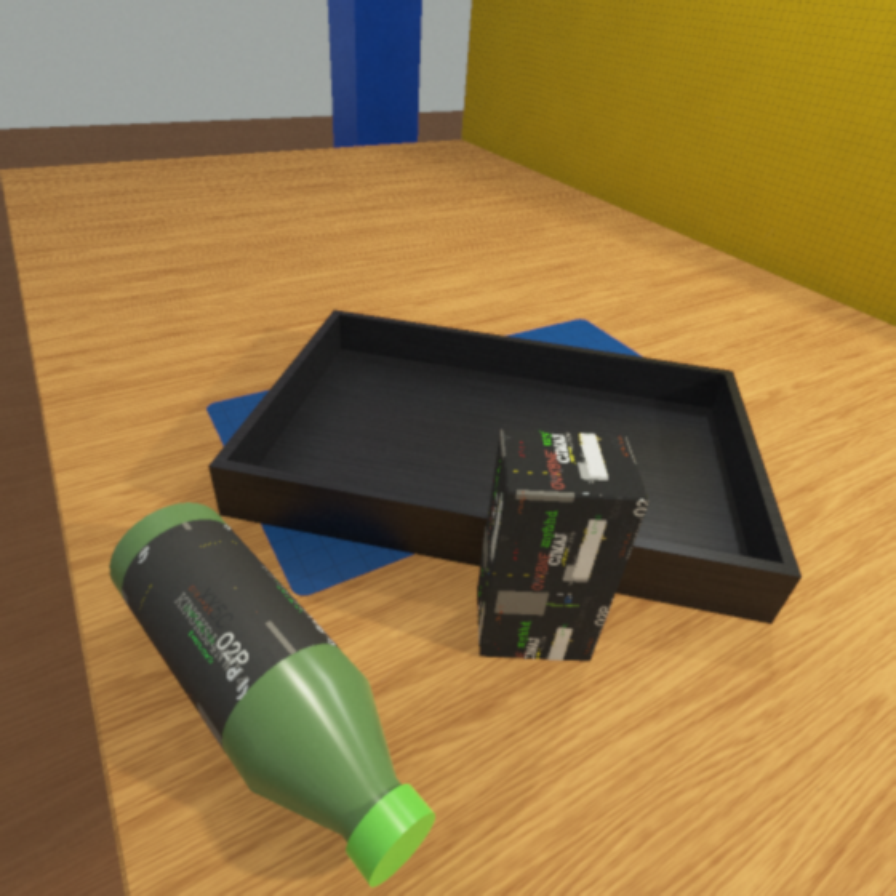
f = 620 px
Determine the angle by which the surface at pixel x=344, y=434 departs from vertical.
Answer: ~90°.
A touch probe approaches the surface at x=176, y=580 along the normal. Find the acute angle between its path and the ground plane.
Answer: ~67°.
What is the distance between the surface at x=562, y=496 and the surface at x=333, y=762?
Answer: ~126 mm.
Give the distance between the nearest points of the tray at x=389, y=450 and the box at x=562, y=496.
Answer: ~6 mm.
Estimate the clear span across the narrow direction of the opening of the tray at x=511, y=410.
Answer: ~194 mm.
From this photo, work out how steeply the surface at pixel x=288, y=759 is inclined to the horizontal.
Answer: ~46°.
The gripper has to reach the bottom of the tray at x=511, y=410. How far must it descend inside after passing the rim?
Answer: ~32 mm.
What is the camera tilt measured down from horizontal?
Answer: ~38°.
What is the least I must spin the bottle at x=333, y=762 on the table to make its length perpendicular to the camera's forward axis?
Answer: ~46°.
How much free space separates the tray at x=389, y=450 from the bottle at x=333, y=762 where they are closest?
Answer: ~30 mm.
